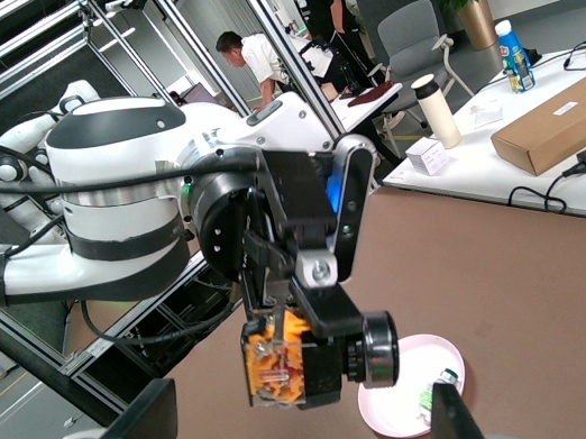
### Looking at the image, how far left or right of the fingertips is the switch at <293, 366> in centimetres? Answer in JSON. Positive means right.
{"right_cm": -1.2}

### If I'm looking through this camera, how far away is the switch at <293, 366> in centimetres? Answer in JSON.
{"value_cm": 23.7}

